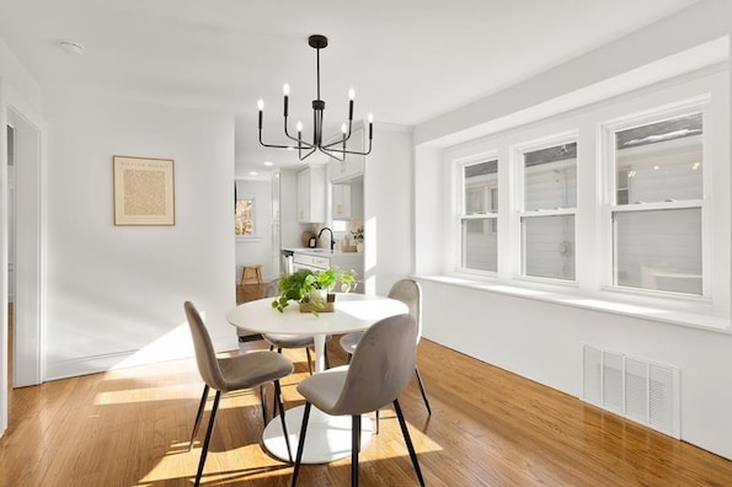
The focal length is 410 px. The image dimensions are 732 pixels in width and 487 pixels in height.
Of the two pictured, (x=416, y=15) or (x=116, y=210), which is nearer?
(x=416, y=15)

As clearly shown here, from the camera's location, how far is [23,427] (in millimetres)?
2558

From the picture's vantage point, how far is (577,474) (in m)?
2.06

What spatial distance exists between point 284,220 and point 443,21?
5.82 m

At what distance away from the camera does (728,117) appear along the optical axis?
7.73 ft

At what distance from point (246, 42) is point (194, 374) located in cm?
270

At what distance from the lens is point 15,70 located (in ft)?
9.06

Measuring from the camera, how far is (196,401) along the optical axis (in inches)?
118

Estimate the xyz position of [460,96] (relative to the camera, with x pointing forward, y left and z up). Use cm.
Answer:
(370, -86, 134)

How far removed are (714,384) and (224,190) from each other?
4.02 m

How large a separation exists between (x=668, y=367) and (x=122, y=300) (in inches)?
165

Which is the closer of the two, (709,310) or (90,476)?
(90,476)

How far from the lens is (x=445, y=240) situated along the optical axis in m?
4.84

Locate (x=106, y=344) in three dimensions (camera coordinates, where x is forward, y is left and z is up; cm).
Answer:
(363, 231, -90)

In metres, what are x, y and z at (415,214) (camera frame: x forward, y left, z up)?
(4.72, -0.57, 0.34)

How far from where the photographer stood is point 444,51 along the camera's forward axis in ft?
9.00

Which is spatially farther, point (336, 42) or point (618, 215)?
point (618, 215)

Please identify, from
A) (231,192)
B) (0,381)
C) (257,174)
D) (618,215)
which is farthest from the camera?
(257,174)

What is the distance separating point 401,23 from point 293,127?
2.57m

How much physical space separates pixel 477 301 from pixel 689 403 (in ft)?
5.82

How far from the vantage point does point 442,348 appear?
4.25 meters

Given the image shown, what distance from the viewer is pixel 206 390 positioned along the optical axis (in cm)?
220

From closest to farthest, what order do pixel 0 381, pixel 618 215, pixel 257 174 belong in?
pixel 0 381 < pixel 618 215 < pixel 257 174
